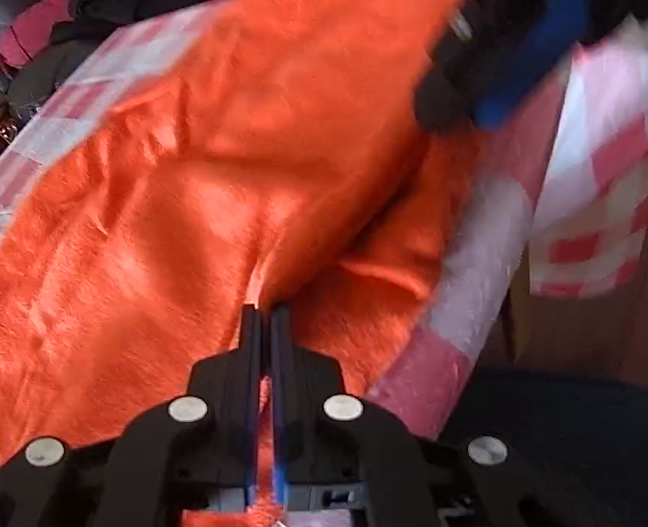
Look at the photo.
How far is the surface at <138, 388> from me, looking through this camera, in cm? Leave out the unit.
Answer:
14.7
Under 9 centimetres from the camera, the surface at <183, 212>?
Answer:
no
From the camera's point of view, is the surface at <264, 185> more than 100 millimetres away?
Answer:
yes
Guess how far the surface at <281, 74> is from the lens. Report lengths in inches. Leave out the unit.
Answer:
6.8
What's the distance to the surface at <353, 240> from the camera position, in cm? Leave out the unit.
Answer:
13.9
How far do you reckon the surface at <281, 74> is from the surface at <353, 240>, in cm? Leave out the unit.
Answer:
8.1
